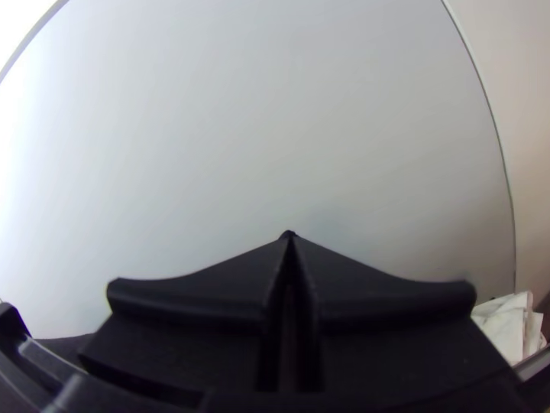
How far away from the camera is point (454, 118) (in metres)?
0.48

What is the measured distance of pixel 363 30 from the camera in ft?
1.39

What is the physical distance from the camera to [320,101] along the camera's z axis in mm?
461

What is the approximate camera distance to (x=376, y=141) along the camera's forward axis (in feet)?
1.60

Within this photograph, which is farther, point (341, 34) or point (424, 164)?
point (424, 164)

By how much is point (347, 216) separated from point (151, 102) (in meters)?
0.45

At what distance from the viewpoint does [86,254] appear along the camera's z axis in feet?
1.71

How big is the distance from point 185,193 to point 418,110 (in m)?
0.52

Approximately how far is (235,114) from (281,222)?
226mm

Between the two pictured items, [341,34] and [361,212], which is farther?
[361,212]

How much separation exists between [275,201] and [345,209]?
145 millimetres

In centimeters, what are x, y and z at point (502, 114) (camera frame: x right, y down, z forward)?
(61.5, -23.0, 47.8)

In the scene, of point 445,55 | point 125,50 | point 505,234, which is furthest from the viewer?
point 505,234

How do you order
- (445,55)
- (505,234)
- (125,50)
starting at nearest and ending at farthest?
1. (125,50)
2. (445,55)
3. (505,234)

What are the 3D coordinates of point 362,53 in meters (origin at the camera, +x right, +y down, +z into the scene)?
(0.172, -0.303, 0.437)

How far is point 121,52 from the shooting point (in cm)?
40.1

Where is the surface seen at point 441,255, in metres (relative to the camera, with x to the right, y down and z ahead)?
(0.423, 0.138, 0.573)

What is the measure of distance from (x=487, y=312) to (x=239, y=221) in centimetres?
50.9

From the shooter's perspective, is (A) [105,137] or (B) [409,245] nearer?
(A) [105,137]

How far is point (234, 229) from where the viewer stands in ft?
1.71

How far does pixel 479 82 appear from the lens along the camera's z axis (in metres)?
0.46

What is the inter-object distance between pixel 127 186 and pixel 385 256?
0.58 meters

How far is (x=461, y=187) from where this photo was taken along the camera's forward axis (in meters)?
0.53
